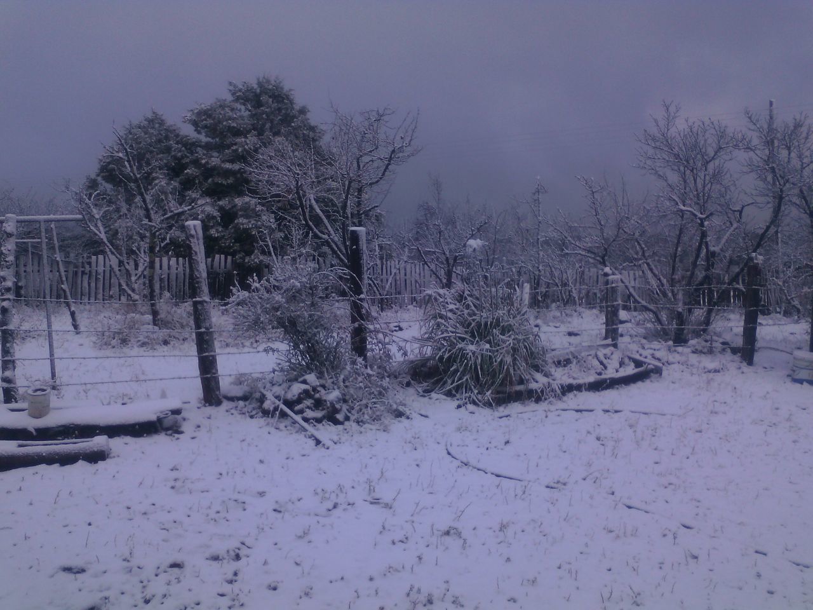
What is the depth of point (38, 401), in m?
4.891
